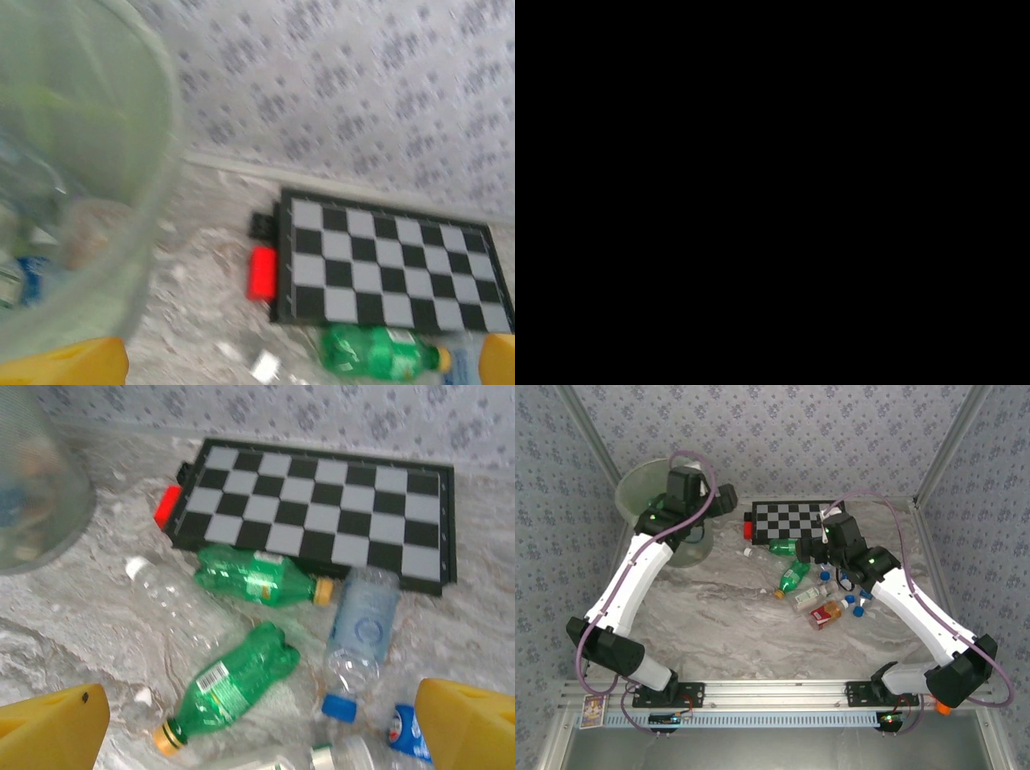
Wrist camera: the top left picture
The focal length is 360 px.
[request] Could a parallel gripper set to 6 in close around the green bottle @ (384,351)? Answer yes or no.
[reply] Yes.
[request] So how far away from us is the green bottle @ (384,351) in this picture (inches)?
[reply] 16.1 in.
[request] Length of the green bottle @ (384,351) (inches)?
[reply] 5.9 in.
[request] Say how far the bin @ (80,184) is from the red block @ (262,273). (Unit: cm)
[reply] 22.2 cm.
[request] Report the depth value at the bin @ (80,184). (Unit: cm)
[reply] 38.1 cm.
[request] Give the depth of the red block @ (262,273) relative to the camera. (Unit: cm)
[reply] 43.8 cm.
